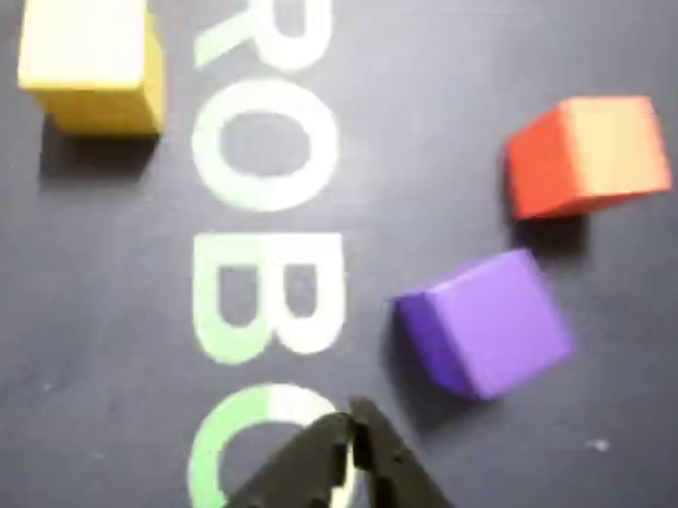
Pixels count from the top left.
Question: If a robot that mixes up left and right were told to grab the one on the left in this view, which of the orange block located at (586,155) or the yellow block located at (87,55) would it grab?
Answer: the orange block

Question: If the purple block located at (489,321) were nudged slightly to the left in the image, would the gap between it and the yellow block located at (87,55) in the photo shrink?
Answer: yes

